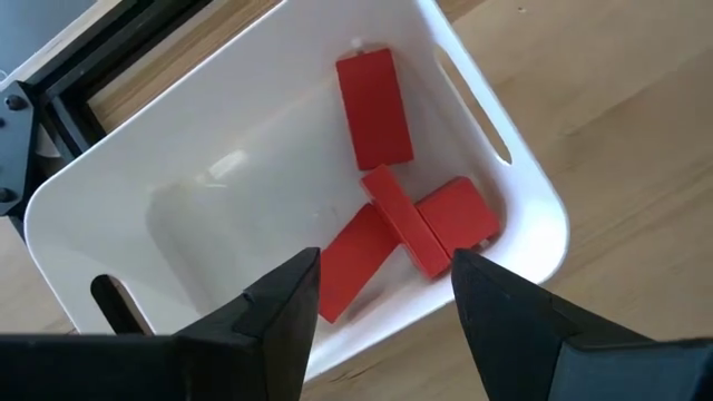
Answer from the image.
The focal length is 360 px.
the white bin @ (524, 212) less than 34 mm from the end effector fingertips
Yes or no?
no
